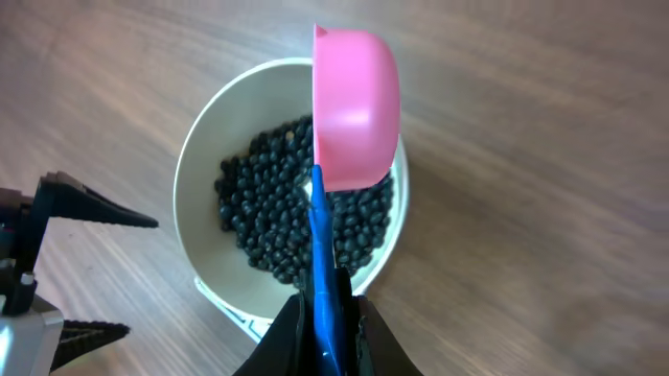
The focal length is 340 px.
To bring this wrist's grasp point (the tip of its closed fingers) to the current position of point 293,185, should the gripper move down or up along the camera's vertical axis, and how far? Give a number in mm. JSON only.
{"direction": "up", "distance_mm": 36}

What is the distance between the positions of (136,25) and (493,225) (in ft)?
1.608

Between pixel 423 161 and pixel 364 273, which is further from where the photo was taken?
pixel 423 161

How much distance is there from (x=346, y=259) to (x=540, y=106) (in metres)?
0.186

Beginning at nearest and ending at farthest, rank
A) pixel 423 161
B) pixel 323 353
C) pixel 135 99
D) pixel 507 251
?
pixel 323 353 < pixel 507 251 < pixel 423 161 < pixel 135 99

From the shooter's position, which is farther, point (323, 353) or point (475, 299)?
point (475, 299)

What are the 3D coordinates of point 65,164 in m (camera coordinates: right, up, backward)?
(-0.370, 0.032, -0.467)

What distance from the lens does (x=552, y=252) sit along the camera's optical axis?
0.788 feet

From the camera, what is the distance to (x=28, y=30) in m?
0.545

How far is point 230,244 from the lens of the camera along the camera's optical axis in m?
0.266

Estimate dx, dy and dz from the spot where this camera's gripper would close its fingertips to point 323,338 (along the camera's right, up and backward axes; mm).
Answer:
(-1, 2, 21)

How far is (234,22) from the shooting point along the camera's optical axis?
0.379m

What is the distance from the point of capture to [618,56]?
239mm

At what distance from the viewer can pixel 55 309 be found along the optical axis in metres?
0.179

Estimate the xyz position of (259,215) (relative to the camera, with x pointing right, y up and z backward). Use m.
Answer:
(-0.056, -0.022, -0.265)

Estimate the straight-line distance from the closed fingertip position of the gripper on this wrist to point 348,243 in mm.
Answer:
145

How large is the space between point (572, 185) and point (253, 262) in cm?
24.1

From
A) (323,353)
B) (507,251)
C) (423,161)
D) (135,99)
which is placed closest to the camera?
(323,353)

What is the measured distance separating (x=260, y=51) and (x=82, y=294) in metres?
0.373

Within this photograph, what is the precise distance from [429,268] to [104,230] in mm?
393

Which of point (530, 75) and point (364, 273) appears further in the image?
point (530, 75)

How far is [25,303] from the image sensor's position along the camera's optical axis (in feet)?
0.551

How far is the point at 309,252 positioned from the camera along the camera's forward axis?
0.811ft

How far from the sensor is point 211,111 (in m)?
0.249

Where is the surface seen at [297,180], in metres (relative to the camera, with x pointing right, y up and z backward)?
(-0.026, 0.005, -0.265)

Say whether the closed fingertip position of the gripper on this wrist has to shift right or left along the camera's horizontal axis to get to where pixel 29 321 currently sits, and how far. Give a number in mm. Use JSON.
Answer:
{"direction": "left", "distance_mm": 148}

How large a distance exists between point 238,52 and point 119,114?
19.1 cm
